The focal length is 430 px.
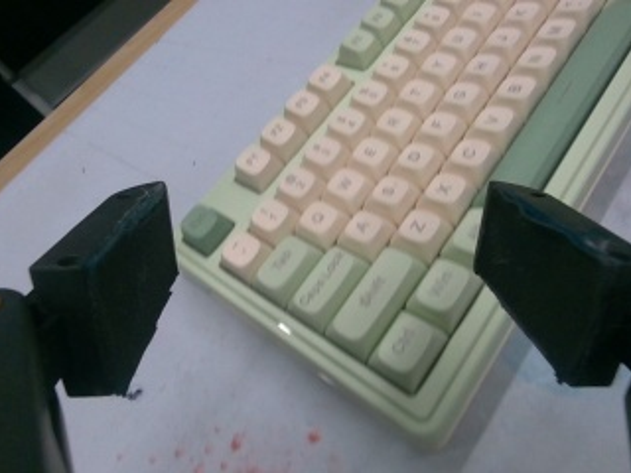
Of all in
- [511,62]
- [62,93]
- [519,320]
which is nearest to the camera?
[519,320]

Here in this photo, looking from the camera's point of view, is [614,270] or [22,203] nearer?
[614,270]

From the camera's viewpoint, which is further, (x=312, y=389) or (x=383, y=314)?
(x=312, y=389)

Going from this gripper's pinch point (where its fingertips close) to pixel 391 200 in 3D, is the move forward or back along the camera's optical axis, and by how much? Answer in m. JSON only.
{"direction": "forward", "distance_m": 0.060}

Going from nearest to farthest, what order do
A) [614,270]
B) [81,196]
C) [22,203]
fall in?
[614,270] → [81,196] → [22,203]

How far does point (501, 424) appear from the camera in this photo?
142 mm

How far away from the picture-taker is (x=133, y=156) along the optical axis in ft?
0.99

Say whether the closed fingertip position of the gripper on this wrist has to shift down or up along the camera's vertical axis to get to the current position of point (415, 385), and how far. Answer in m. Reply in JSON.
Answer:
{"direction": "down", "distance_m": 0.051}

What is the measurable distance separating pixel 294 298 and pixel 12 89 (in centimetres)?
163.1

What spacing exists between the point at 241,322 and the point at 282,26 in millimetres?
243

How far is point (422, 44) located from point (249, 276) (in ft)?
0.46

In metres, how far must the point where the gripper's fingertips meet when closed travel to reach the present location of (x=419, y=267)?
0.06

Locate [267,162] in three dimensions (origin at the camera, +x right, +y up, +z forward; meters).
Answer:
(-0.022, 0.034, 0.195)

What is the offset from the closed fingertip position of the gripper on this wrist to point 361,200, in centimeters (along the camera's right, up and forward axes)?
(1.7, 1.0, 6.9)

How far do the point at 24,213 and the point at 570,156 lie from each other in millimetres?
347

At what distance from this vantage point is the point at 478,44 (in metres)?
0.20

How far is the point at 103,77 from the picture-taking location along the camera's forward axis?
42.7cm

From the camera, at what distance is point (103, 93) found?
1.227ft

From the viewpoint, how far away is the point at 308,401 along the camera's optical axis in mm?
167

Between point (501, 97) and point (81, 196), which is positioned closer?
point (501, 97)

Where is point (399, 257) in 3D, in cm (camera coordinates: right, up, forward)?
(3.0, -0.7, 15.4)

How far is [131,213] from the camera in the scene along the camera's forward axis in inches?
3.45

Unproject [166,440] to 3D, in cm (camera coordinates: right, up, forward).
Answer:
(-6.3, -8.6, 17.7)

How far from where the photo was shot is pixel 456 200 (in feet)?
0.52

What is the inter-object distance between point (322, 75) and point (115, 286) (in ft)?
0.55

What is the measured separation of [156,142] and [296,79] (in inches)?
4.30

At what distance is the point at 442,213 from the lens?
0.524 ft
